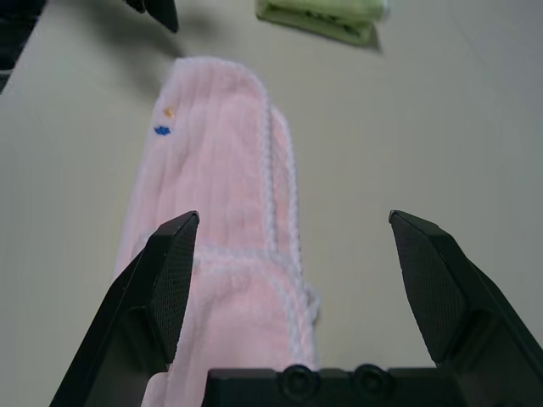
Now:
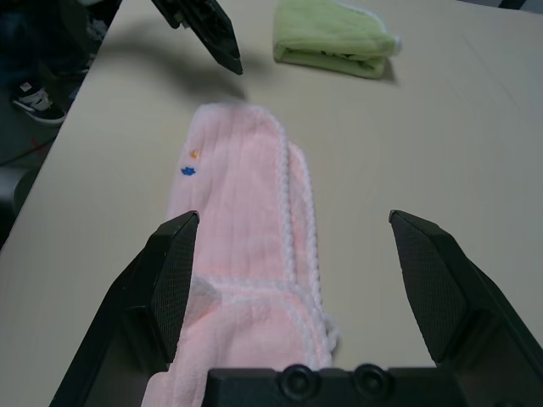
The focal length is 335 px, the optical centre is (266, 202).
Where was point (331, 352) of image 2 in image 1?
[312, 323]
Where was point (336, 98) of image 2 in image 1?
[320, 63]
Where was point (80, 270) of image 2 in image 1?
[39, 235]
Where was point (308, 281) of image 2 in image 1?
[289, 252]
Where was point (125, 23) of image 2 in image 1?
out of view
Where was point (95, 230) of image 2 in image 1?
[56, 191]
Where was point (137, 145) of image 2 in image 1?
[103, 99]
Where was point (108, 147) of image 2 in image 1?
[69, 98]
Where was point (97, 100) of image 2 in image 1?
[56, 44]
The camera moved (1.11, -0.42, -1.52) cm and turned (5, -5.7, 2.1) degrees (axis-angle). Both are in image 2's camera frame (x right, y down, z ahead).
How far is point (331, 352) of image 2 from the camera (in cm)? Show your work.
Same point in image 1: (312, 323)
Lens distortion: small
Without the rotation = (312, 323) rotated by (-5, 5.7, -2.1) degrees = (354, 358)
Disparity in x = 354 - 331 = 23 px
Pixels from centre = 354 - 266 = 88 px
Depth = (focal length · move right - pixels from centre · move ahead) / disparity = (335 · 1.11 - 88 · (-1.52)) / 23 = (371.85 - (-133.76)) / 23 = 505.61 / 23 = 22.0 cm
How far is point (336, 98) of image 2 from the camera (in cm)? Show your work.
Same point in image 1: (320, 63)
Lens distortion: small
Without the rotation = (320, 63) rotated by (-5, 5.7, -2.1) degrees = (348, 91)
Disparity in x = 348 - 336 = 12 px
Pixels from centre = 348 - 266 = 82 px
Depth = (focal length · move right - pixels from centre · move ahead) / disparity = (335 · 1.11 - 82 · (-1.52)) / 12 = (371.85 - (-124.64)) / 12 = 496.49 / 12 = 41.4 cm
